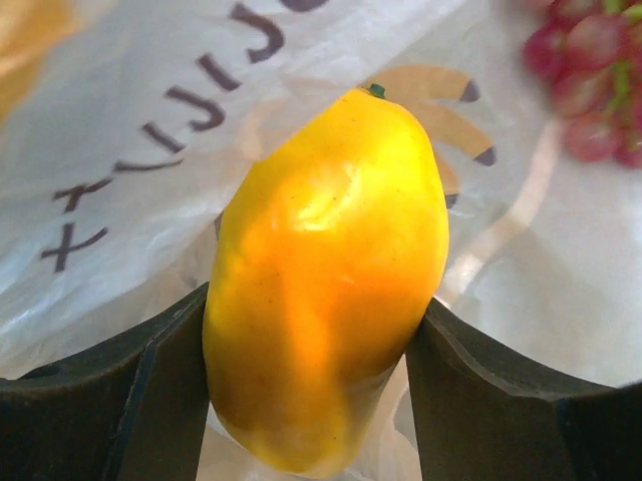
[request] Check the length of the yellow-orange oblong fruit. Roughly is fine.
[reply] Approximately 4 in.
[request] Verify: width of the yellow-orange oblong fruit > 3 in?
[reply] no
[request] What's the depth to the yellow-orange oblong fruit? Roughly is fine.
[reply] I'd estimate 4 in.
